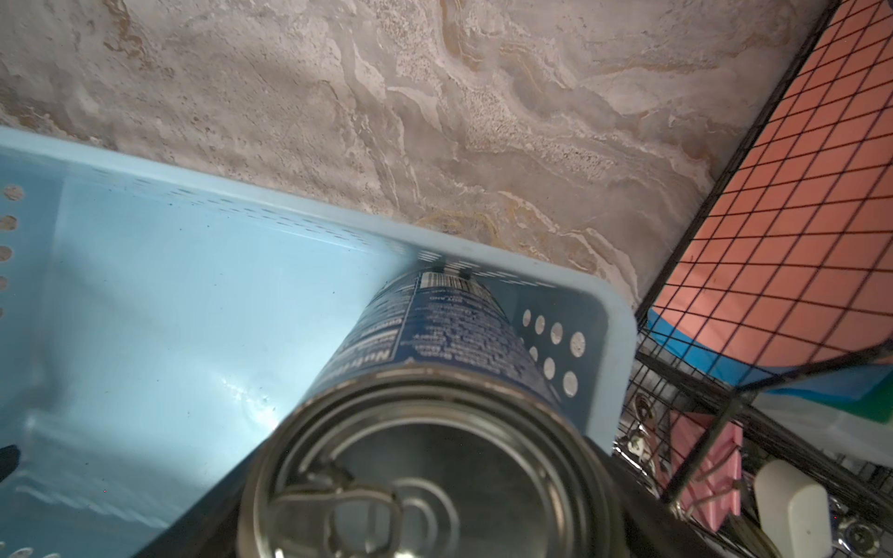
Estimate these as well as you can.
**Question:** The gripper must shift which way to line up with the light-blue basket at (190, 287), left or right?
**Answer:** Left.

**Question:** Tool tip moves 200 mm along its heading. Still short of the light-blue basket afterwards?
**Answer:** No.

